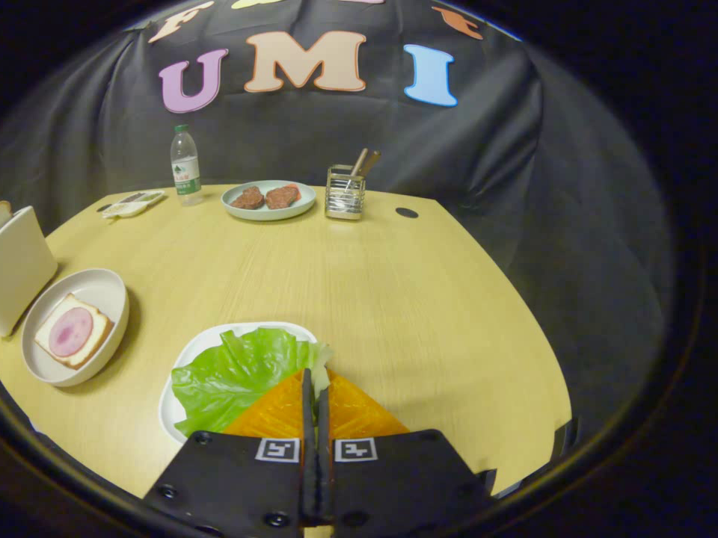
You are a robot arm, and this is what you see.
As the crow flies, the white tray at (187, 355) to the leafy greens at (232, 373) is 72 millimeters.
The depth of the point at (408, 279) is 349 millimeters.
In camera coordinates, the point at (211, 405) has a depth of 122 millimeters.
